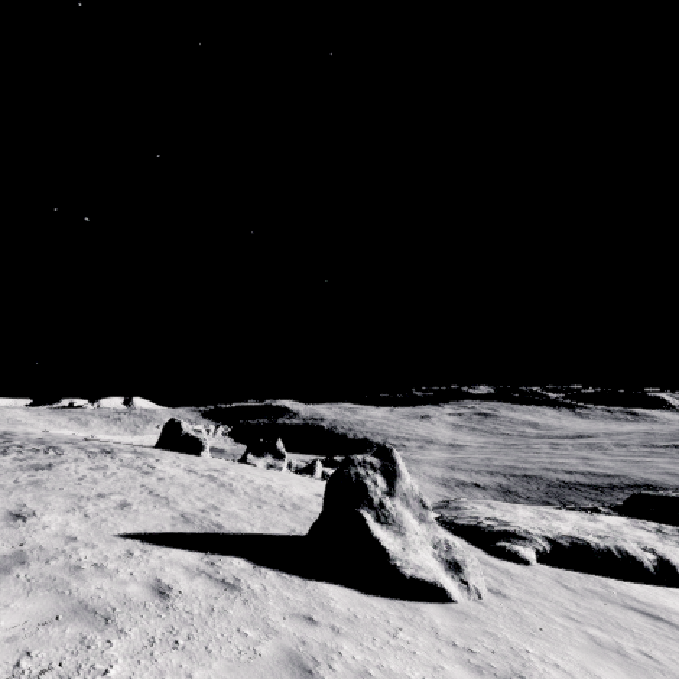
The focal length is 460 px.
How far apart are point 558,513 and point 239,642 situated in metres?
23.2

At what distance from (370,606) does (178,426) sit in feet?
75.7

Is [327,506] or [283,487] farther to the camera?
[283,487]

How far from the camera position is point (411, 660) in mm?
5704

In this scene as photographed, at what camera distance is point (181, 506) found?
11.2 metres

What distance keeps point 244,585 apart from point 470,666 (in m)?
3.36

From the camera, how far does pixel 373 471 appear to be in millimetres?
10846

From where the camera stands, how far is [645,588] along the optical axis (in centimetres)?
1347

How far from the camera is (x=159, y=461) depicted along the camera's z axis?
19088 mm

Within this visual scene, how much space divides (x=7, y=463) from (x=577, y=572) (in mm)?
17008

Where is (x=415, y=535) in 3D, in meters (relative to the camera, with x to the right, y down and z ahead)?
(1.62, 4.28, 9.83)

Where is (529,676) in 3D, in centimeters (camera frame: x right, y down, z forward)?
(251, 451, 602)

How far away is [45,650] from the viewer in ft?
13.8

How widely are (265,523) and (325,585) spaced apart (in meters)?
3.81

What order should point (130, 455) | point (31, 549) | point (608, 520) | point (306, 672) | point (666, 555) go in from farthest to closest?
1. point (608, 520)
2. point (130, 455)
3. point (666, 555)
4. point (31, 549)
5. point (306, 672)

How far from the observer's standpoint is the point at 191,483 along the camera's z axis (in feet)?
48.2

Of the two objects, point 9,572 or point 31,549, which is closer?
point 9,572

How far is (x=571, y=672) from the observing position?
6.47 meters

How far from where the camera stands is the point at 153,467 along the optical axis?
16874 mm

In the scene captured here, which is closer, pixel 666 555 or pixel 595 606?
pixel 595 606

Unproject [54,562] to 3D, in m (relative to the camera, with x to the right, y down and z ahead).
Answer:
(-4.03, 3.19, 6.26)

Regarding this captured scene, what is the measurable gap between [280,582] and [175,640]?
270 cm

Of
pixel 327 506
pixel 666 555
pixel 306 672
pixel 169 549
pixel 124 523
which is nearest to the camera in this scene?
pixel 306 672
